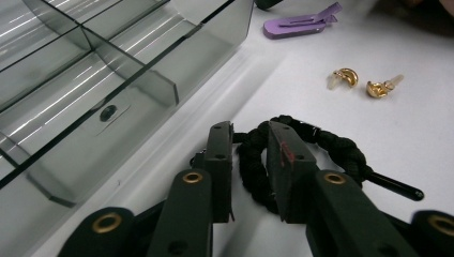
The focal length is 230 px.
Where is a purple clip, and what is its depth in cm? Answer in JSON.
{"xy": [306, 24], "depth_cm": 15.5}
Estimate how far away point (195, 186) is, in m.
0.062
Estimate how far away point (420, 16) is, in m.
0.180
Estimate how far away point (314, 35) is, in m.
0.159
